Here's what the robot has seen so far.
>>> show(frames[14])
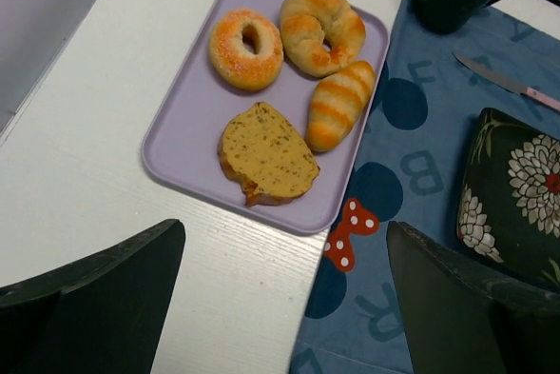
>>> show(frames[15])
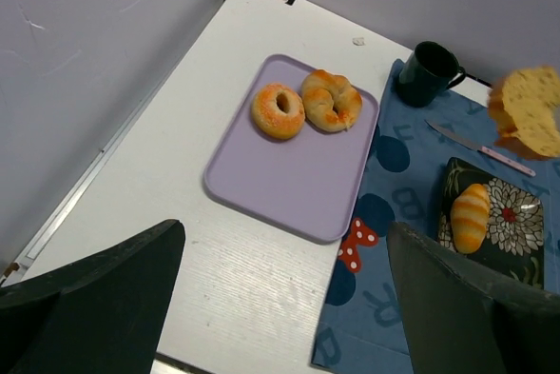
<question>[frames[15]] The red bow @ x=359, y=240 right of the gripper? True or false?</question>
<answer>True</answer>
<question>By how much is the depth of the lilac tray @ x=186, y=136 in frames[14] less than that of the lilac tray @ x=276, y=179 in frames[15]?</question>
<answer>0.151 m</answer>
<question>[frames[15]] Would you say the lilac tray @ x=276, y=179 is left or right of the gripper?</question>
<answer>Left</answer>
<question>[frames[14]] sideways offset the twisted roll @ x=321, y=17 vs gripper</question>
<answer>0.032 m right</answer>
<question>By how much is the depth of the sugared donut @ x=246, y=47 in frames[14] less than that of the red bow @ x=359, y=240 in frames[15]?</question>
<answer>0.108 m</answer>
